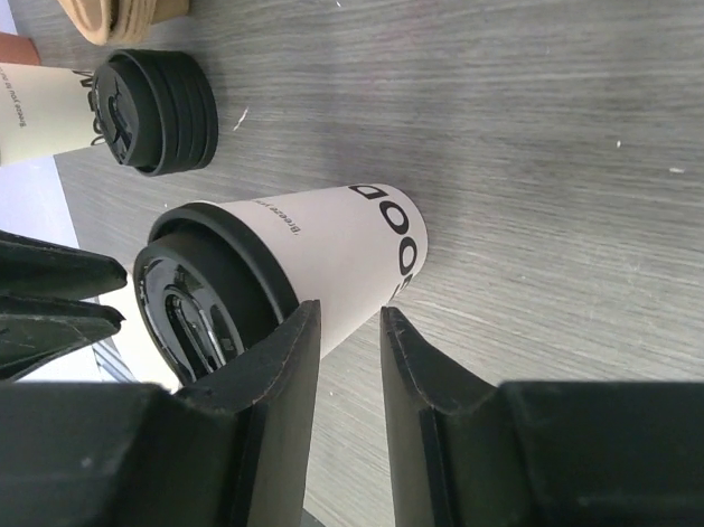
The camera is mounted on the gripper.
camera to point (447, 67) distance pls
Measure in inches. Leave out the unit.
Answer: 7.9
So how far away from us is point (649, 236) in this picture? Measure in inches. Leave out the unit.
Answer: 6.6
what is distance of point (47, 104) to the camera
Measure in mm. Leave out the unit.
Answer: 362
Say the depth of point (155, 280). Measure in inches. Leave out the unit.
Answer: 6.7
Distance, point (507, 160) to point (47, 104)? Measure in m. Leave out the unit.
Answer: 0.372
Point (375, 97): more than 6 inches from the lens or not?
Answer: Yes
